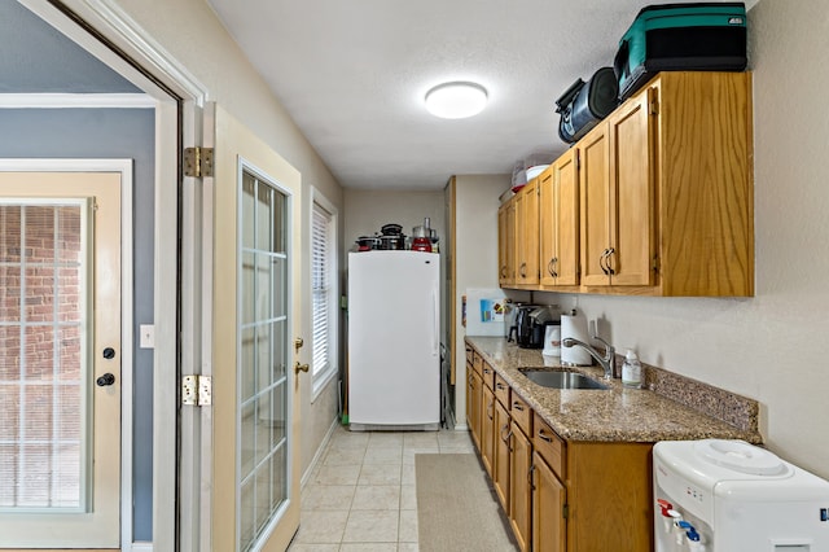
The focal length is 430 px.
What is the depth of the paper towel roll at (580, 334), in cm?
268.8
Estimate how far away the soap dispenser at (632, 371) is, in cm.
210.5
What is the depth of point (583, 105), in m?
1.955
